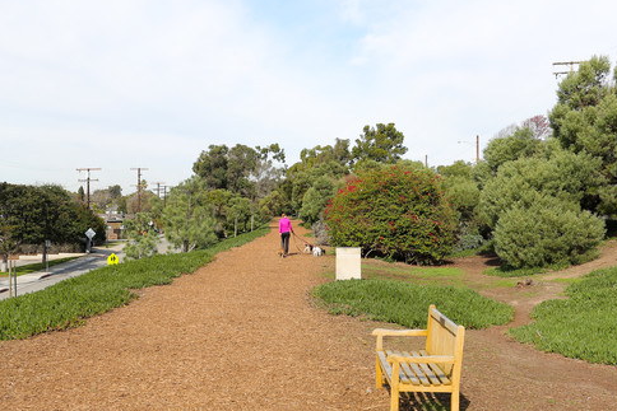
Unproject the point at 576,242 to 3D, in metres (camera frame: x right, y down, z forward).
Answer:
(10.10, 1.37, 18.59)

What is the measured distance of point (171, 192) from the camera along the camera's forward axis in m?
23.9

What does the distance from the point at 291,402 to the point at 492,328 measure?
22.1 feet

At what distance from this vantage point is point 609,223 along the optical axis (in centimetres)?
2292

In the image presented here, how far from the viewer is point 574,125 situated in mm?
21685

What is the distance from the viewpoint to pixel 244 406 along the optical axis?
16.8 ft

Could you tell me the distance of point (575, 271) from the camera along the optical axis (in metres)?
17.5

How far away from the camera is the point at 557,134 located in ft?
80.6

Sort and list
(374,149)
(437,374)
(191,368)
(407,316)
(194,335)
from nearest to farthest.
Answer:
(437,374)
(191,368)
(194,335)
(407,316)
(374,149)

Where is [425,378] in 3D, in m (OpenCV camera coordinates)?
(1.12, 1.67, 4.77)

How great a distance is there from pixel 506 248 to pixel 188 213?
1439 centimetres

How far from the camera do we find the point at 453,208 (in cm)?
2833

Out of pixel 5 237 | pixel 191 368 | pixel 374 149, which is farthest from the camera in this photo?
pixel 374 149

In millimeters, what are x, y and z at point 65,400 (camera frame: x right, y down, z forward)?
(-2618, 2097, 5195)

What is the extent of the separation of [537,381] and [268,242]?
924 inches

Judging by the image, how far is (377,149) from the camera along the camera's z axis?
69517 mm

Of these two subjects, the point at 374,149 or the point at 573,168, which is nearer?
the point at 573,168

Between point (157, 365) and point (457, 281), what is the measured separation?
516 inches

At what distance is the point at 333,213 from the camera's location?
21.1 m

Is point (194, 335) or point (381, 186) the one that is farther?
point (381, 186)

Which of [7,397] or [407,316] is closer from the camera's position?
[7,397]

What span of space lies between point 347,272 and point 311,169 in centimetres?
4936

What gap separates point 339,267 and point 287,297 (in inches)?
109
